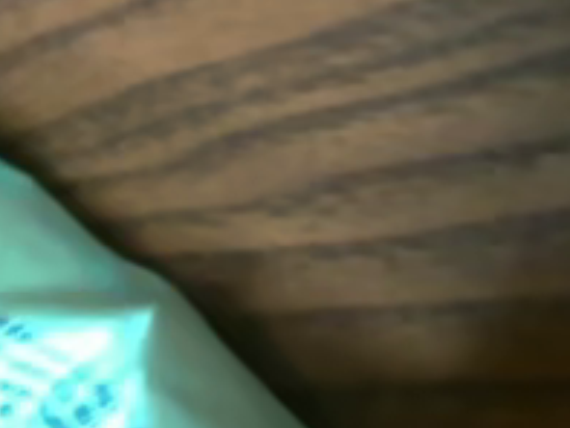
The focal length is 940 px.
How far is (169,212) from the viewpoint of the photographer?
0.109m

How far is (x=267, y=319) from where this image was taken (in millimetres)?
104

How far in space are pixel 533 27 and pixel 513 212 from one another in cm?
1.6

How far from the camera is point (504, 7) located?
8.2cm

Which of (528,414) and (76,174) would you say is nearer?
(528,414)

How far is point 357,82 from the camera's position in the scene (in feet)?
0.302

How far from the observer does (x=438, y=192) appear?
8.9 centimetres

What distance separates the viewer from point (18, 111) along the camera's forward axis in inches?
4.74

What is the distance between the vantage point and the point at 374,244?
0.095 m

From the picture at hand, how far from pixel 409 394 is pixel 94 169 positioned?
4.7 centimetres

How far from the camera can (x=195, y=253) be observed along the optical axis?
10.8 cm

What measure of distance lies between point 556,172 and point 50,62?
6.3 cm

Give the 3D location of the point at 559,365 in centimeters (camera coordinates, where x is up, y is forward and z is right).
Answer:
(-1.4, 8.6, 2.6)

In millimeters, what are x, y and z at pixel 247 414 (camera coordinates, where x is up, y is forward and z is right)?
(-19, 86, -3)

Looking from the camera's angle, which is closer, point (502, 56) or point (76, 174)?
point (502, 56)

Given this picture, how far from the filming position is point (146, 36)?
106 millimetres

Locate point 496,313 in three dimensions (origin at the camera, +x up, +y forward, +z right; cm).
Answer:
(-1.0, 8.8, 2.0)

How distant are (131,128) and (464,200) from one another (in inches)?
1.64

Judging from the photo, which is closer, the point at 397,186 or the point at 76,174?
the point at 397,186

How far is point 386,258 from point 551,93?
2.3 centimetres
